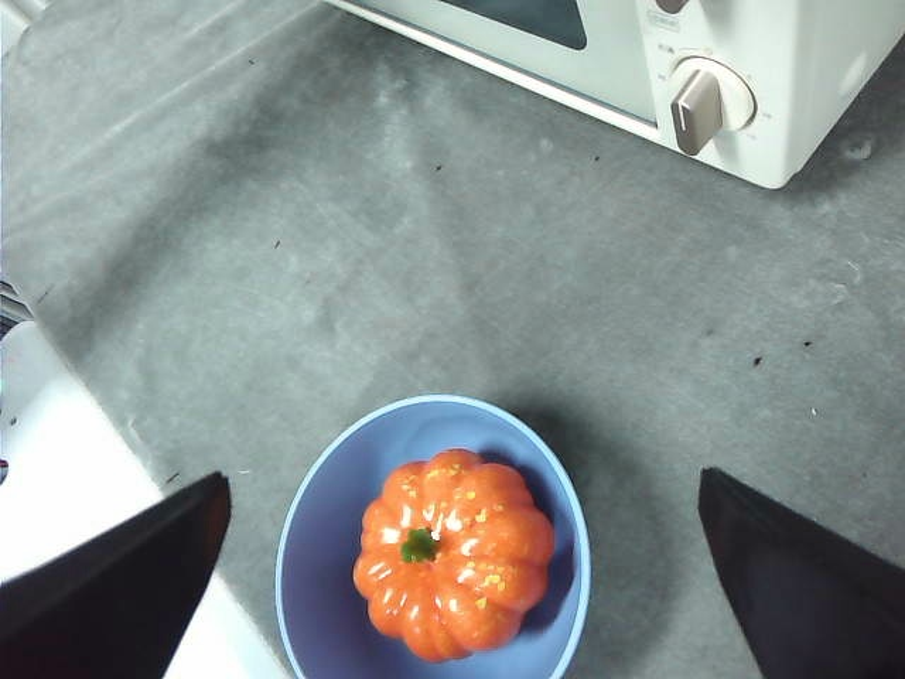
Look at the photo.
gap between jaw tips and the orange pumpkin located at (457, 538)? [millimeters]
roughly 131 millimeters

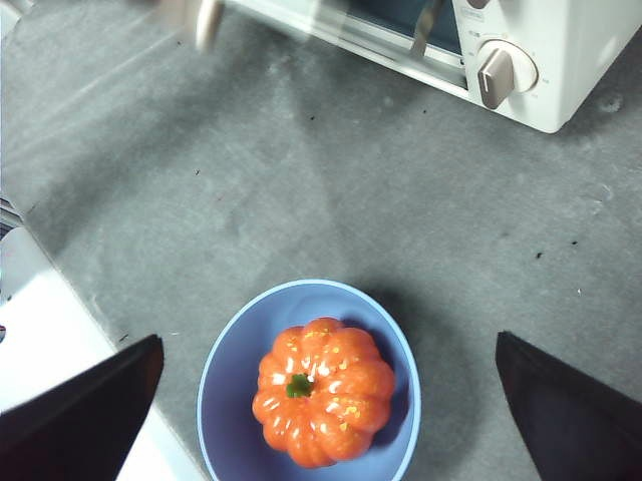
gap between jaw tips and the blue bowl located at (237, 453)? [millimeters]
roughly 186 millimeters

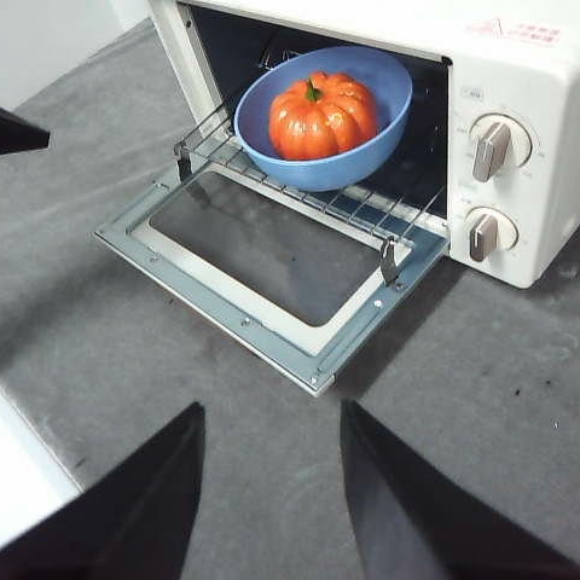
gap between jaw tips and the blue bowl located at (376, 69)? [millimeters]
roughly 361 millimeters

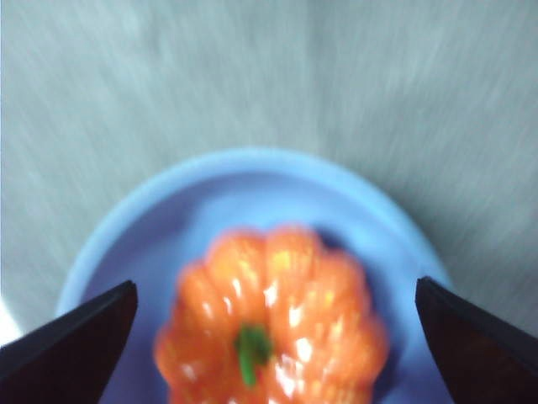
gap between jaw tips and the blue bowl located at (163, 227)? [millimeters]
roughly 56 millimeters

